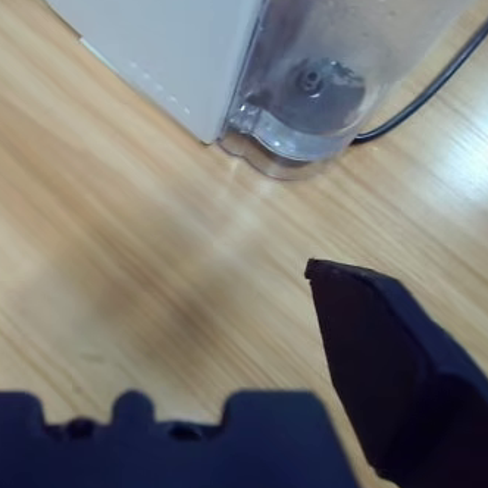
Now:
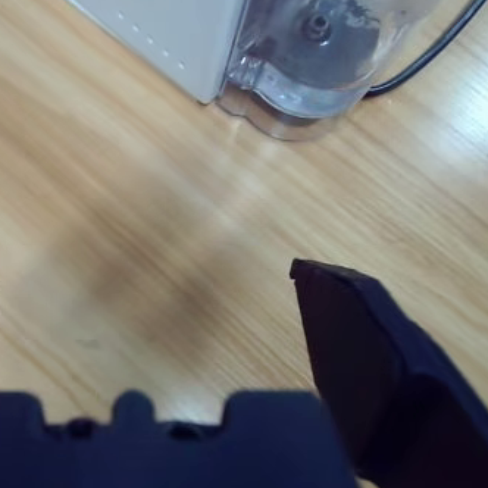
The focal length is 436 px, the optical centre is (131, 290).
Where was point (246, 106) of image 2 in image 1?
[244, 148]
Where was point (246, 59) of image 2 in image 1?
[245, 106]
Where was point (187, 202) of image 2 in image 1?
[188, 231]
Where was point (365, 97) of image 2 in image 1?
[352, 144]
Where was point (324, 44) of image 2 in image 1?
[315, 96]
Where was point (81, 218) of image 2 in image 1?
[91, 241]
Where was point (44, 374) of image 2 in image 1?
[49, 385]
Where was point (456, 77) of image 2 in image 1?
[436, 128]
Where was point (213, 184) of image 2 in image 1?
[213, 216]
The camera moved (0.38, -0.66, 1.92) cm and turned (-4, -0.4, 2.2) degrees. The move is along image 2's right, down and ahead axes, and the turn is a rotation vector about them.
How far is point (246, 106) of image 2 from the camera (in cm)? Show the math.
In image 1: (244, 148)
Lens distortion: small
Without the rotation = (244, 148) rotated by (4, 0.4, -2.2) degrees = (244, 109)
Disparity in y = 109 - 106 = 3 px, too small to triangulate
Depth ≈ 25.2 cm
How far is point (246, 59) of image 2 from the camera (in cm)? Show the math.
In image 1: (245, 106)
Lens distortion: small
Without the rotation = (245, 106) rotated by (4, 0.4, -2.2) degrees = (244, 64)
Disparity in y = 64 - 59 = 5 px, too small to triangulate
Depth ≈ 22.4 cm
